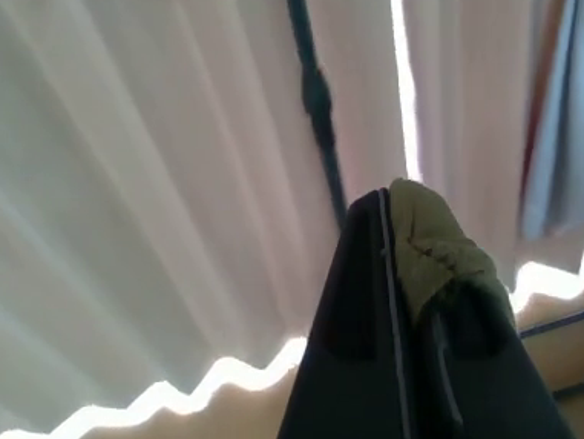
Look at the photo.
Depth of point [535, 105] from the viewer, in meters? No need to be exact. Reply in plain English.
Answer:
Point [535, 105] lies at roughly 0.77 meters from the camera.
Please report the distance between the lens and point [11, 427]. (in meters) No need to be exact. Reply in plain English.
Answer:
Measured from the camera, point [11, 427] is 1.20 meters away.
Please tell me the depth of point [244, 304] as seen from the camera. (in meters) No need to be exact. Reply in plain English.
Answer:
The camera's distance to point [244, 304] comes out to 1.04 meters.
